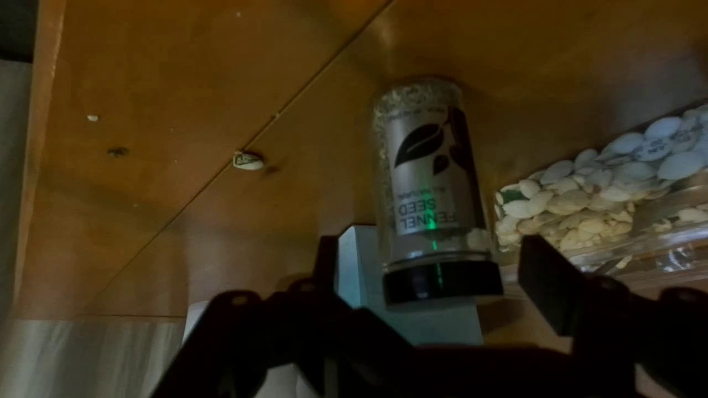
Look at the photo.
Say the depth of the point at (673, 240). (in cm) Close to 26 centimeters.
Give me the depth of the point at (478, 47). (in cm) Somewhere near 15 centimeters.
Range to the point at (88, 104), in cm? The camera is 17 centimeters from the point at (88, 104).
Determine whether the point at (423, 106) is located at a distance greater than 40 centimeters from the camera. No.
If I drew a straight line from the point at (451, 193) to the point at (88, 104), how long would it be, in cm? Best guess: 15 centimeters.
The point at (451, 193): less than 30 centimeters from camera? Yes.
